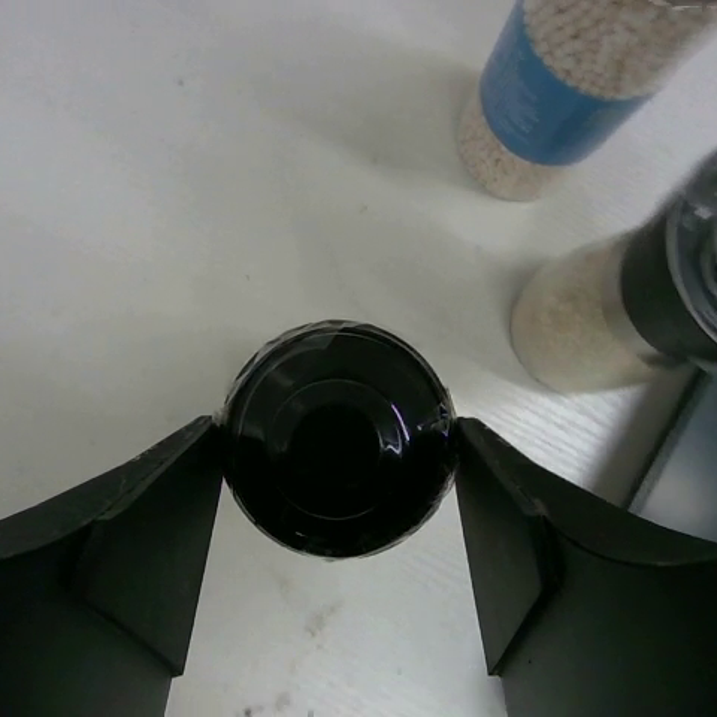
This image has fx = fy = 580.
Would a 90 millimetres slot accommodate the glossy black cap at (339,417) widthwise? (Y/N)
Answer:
Y
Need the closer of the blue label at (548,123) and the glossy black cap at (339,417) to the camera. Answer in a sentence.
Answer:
Of the blue label at (548,123) and the glossy black cap at (339,417), the lower depth value goes to the glossy black cap.
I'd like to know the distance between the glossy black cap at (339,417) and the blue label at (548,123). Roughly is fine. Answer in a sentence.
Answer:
The glossy black cap at (339,417) and the blue label at (548,123) sit about 145 millimetres from each other.
